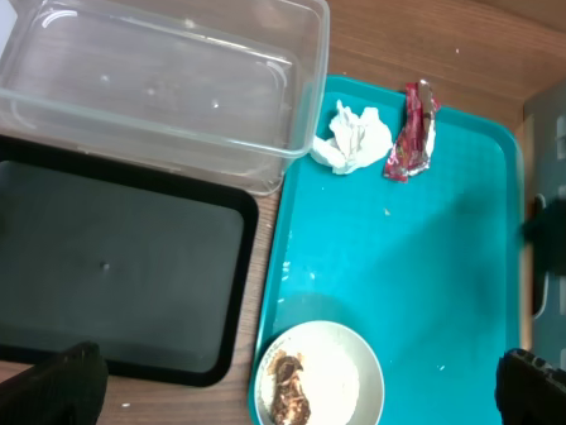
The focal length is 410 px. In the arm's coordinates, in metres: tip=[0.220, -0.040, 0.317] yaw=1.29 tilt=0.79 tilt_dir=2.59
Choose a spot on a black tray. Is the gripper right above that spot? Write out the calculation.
Black tray: pixel (81, 248)
Where the gripper would land: (213, 348)
Error right in the picture ≈ -0.131 m
Error up in the picture ≈ 0.090 m
Picture right, in the arm's axes = (cos(yaw), sin(yaw)) = (cos(1.29), sin(1.29)) = (0.277, 0.961)
Picture up, in the arm's axes = (-sin(yaw), cos(yaw)) = (-0.961, 0.277)
Move = error right × picture right + error up × picture up = -0.131 × (0.277, 0.961) + 0.090 × (-0.961, 0.277) = (-0.123, -0.101) m
Goal = tip + move = (0.220, -0.040) + (-0.123, -0.101) = (0.097, -0.141) m
Length of the move = √((-0.123)² + (-0.101)²) = 0.159 m
Lined up (within 0.02 m)? 0.159 ≥ 0.02, so no
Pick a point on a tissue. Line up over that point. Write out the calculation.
Tissue: pixel (359, 144)
Where the gripper would land: (213, 348)
Error right in the picture ≈ 0.141 m
Error up in the picture ≈ 0.220 m
Picture right, in the arm's axes = (cos(yaw), sin(yaw)) = (cos(1.29), sin(1.29)) = (0.277, 0.961)
Picture up, in the arm's axes = (-sin(yaw), cos(yaw)) = (-0.961, 0.277)
Move = error right × picture right + error up × picture up = 0.141 × (0.277, 0.961) + 0.220 × (-0.961, 0.277) = (-0.172, 0.196) m
Goal = tip + move = (0.220, -0.040) + (-0.172, 0.196) = (0.048, 0.156) m
Length of the move = √((-0.172)² + 0.196²) = 0.261 m
Lined up to begin with (within 0.02 m)? 0.261 ≥ 0.02, so no
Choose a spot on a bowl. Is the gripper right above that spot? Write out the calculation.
Bowl: pixel (297, 332)
Where the gripper would land: (213, 348)
Error right in the picture ≈ 0.079 m
Error up in the picture ≈ 0.018 m
Picture right, in the arm's axes = (cos(yaw), sin(yaw)) = (cos(1.29), sin(1.29)) = (0.277, 0.961)
Picture up, in the arm's axes = (-sin(yaw), cos(yaw)) = (-0.961, 0.277)
Move = error right × picture right + error up × picture up = 0.079 × (0.277, 0.961) + 0.018 × (-0.961, 0.277) = (0.005, 0.081) m
Goal = tip + move = (0.220, -0.040) + (0.005, 0.081) = (0.225, 0.041) m
Length of the move = √(0.005² + 0.081²) = 0.081 m
Lined up (within 0.02 m)? 0.081 ≥ 0.02, so no
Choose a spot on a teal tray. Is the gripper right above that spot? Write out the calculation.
Teal tray: pixel (393, 264)
Where the gripper would land: (213, 348)
Error right in the picture ≈ 0.192 m
Error up in the picture ≈ 0.093 m
Picture right, in the arm's axes = (cos(yaw), sin(yaw)) = (cos(1.29), sin(1.29)) = (0.277, 0.961)
Picture up, in the arm's axes = (-sin(yaw), cos(yaw)) = (-0.961, 0.277)
Move = error right × picture right + error up × picture up = 0.192 × (0.277, 0.961) + 0.093 × (-0.961, 0.277) = (-0.036, 0.210) m
Goal = tip + move = (0.220, -0.040) + (-0.036, 0.210) = (0.184, 0.170) m
Length of the move = √((-0.036)² + 0.210²) = 0.213 m
Lined up (within 0.02 m)? 0.213 ≥ 0.02, so no
